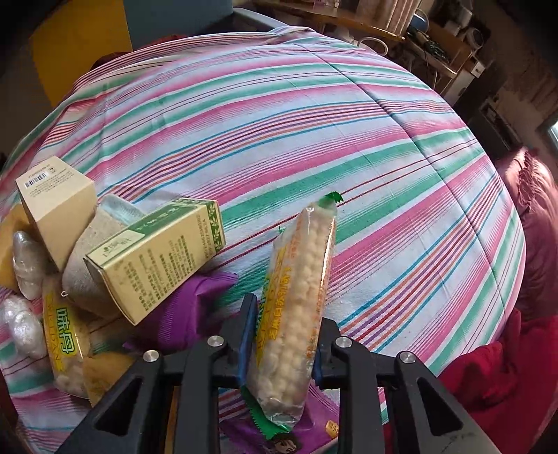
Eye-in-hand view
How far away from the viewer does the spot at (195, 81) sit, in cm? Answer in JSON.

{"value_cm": 19.5}

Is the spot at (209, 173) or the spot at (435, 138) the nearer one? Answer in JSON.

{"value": "spot at (209, 173)"}

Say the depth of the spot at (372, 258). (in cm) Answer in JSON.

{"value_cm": 14.4}

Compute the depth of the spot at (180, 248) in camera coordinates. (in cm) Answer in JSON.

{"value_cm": 9.3}

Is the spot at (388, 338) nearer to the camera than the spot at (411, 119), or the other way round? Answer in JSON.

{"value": "spot at (388, 338)"}

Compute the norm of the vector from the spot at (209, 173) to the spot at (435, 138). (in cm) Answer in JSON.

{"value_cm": 29.6}

